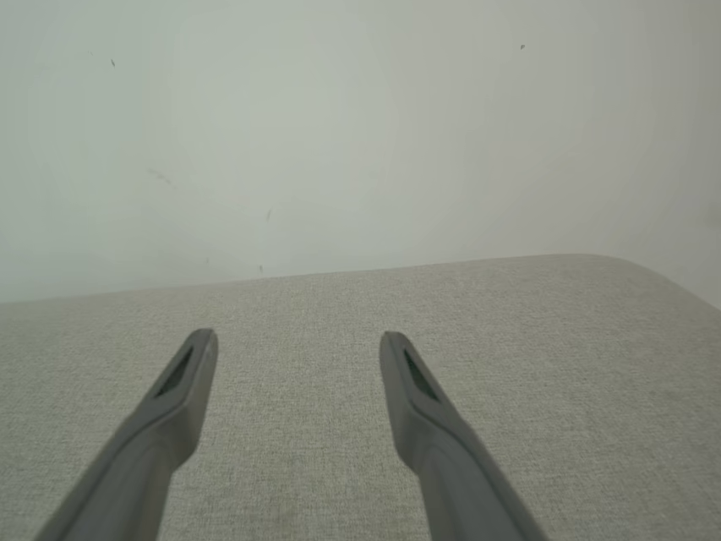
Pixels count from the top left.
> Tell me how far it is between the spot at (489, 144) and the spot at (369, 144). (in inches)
approx 6.9 inches
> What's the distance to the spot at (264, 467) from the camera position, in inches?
The depth is 8.5 inches.
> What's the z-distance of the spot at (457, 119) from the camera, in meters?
About 0.624 meters from the camera.
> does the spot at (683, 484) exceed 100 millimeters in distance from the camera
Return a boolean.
true
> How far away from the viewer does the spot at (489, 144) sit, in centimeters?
Close to 64.4 centimeters.
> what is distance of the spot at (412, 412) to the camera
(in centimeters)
Roughly 8.4 centimeters from the viewpoint.
